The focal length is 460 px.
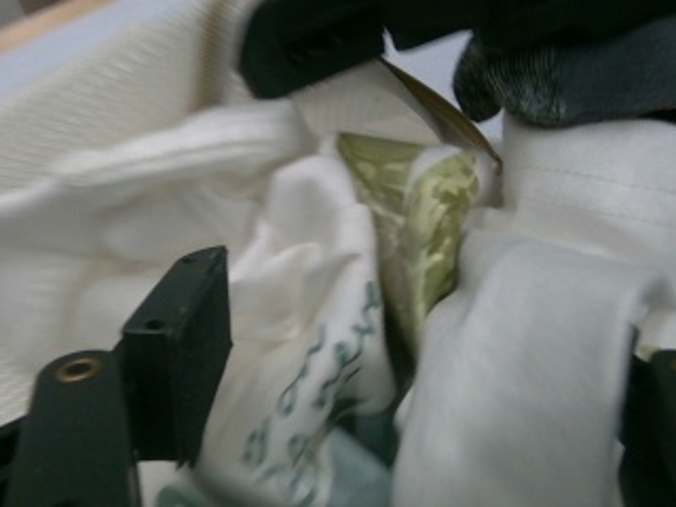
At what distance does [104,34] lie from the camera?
342 millimetres

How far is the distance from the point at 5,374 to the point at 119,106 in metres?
0.18

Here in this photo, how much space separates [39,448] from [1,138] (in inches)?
11.10

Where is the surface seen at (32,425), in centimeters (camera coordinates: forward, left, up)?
(5.5, 3.9, -2.2)

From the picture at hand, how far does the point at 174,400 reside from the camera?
0.07 metres

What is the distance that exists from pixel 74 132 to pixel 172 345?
25.1 centimetres

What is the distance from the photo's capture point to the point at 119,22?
0.36 meters

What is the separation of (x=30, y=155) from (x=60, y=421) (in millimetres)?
252

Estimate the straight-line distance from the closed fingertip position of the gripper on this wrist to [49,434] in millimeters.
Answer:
72

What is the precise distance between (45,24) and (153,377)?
0.43 metres

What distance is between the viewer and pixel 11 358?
0.17 meters

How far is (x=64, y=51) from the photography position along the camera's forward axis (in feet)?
1.07

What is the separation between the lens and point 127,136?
261 mm

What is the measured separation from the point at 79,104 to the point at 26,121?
33mm

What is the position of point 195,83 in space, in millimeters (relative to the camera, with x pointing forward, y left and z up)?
(297, 95, 113)

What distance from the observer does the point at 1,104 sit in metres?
0.28

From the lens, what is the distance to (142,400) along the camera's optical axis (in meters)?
0.07

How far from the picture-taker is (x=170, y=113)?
10.80 inches

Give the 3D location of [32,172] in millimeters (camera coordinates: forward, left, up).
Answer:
(241, 169, 45)
